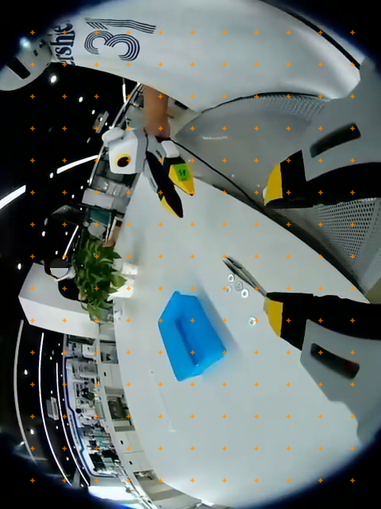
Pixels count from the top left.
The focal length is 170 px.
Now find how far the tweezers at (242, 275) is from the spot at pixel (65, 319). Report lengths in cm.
353.2 cm
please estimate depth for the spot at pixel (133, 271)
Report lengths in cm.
80.5 cm
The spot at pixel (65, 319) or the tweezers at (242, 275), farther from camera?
The spot at pixel (65, 319)
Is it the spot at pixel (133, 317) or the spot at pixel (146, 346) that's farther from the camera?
The spot at pixel (133, 317)
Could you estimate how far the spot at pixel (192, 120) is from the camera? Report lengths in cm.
25.1 cm
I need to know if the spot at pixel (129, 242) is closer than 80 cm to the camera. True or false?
False
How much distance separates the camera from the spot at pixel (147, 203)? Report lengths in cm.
97.2 cm
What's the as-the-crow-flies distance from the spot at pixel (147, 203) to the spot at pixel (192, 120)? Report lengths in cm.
77.2 cm
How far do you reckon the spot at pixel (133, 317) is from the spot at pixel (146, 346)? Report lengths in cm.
21.5 cm
